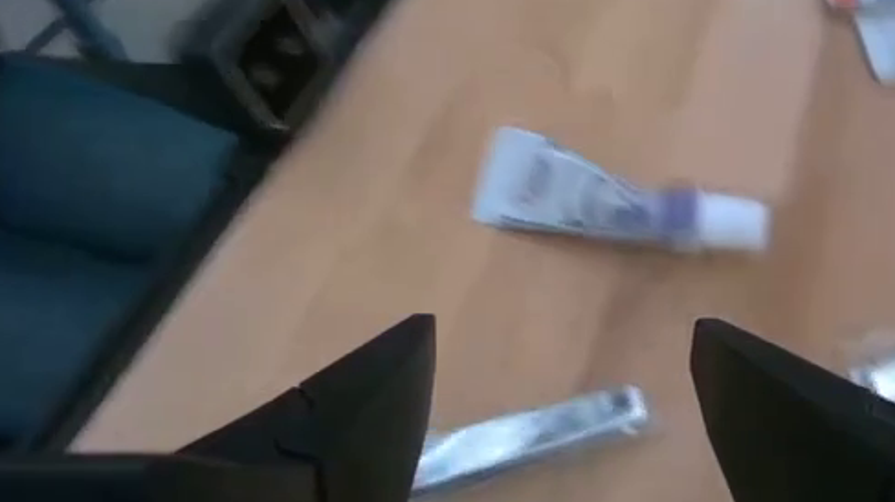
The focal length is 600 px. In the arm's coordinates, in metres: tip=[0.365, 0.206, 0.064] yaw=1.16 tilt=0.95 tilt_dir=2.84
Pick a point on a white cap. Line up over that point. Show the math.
White cap: at (730, 215)
Spot straight below the gripper: (594, 435)
Offset right in the image ≈ 0.046 m
Offset up in the image ≈ 0.062 m
Image right, in the arm's axes = (cos(yaw), sin(yaw)) = (cos(1.16), sin(1.16)) = (0.399, 0.917)
Image up, in the arm's axes = (-sin(yaw), cos(yaw)) = (-0.917, 0.399)
Move = offset right × image right + offset up × image up = 0.046 × (0.399, 0.917) + 0.062 × (-0.917, 0.399) = (-0.038, 0.067) m
New position = tip + move = (0.365, 0.206) + (-0.038, 0.067) = (0.327, 0.273) m
Length of the move = √((-0.038)² + 0.067²) = 0.077 m
Lined up to begin with (within 0.02 m)? 0.077 ≥ 0.02, so no
